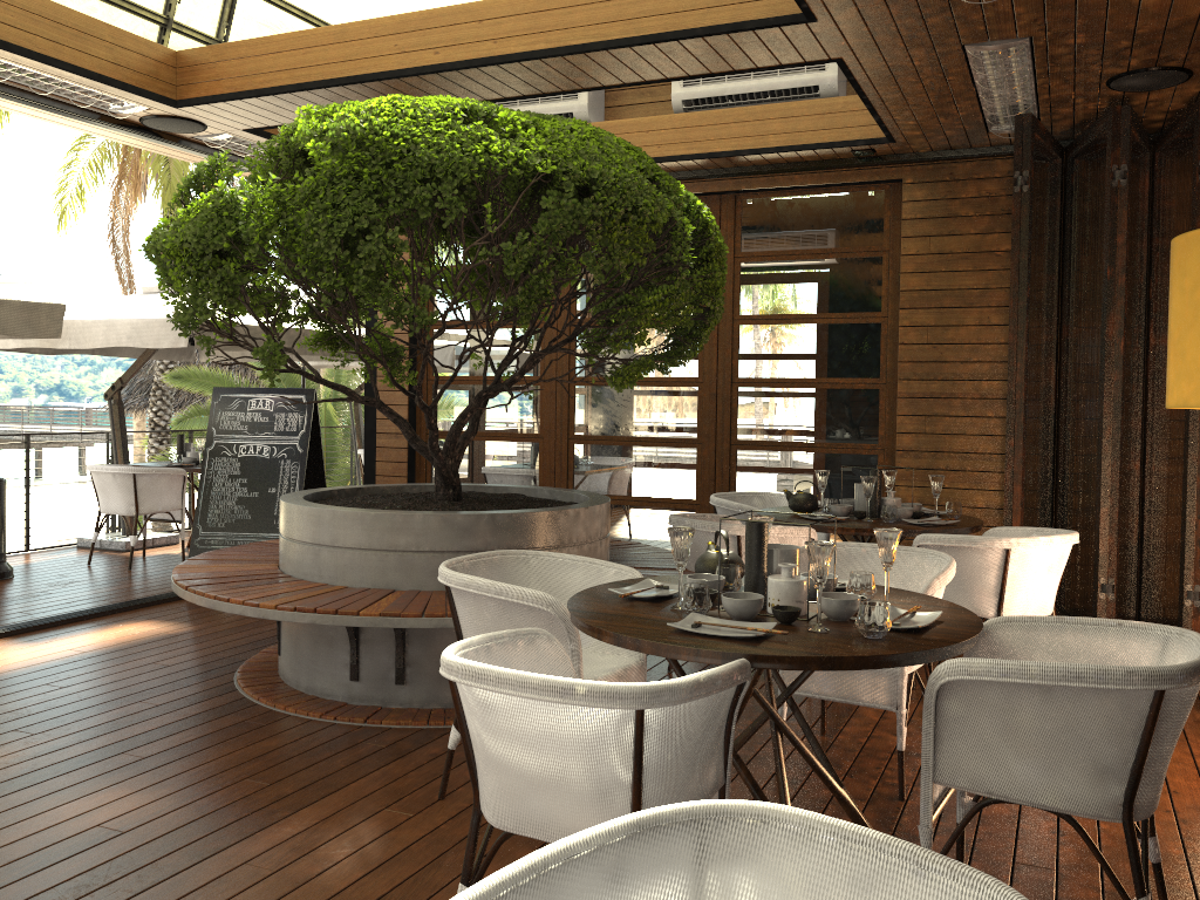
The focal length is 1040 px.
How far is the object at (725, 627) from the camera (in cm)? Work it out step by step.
Opposite edges: (681, 619), (780, 632)
True size ~ 25.6 cm
Size in the image = sqrt((780 - 681)**2 + (632 - 619)**2) = 100 px
Depth = focal length * true size / size in the image = 1040 * 25.6 / 100 = 266.2 cm
